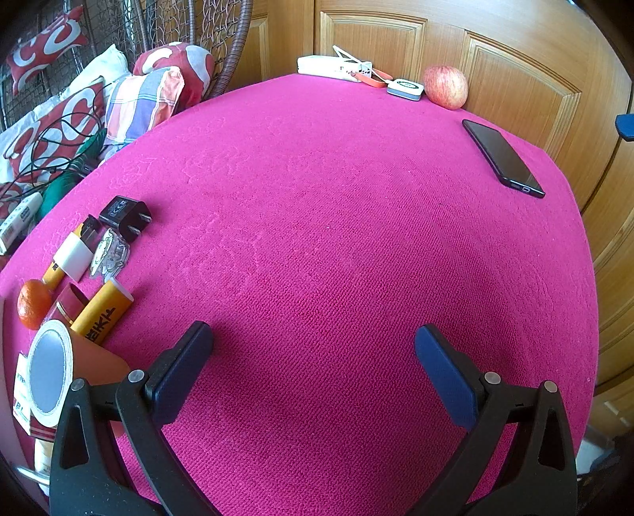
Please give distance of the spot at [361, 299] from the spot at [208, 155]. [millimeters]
Just about 197 mm.
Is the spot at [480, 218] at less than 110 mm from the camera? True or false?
false
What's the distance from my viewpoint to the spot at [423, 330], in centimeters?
The camera is 9.9 cm from the spot at [423, 330].
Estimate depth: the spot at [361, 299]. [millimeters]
123 mm.
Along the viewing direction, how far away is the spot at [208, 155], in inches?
Its depth is about 8.2 in.
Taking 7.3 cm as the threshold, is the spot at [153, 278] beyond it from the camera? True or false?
true
